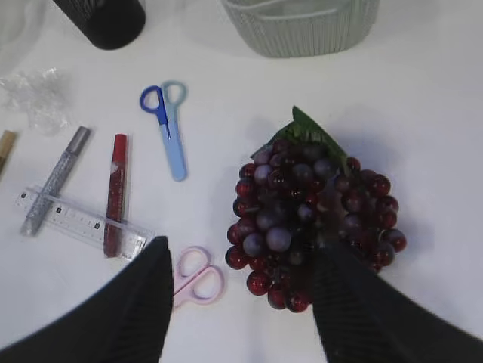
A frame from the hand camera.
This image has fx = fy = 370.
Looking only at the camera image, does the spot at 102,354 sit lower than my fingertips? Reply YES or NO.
YES
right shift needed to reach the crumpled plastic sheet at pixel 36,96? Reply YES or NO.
NO
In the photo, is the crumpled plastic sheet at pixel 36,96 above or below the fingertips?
above
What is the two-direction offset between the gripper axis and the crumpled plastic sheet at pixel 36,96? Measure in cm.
left 24.5 and down 3.9
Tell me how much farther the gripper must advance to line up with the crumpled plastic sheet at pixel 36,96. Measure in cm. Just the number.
36.6
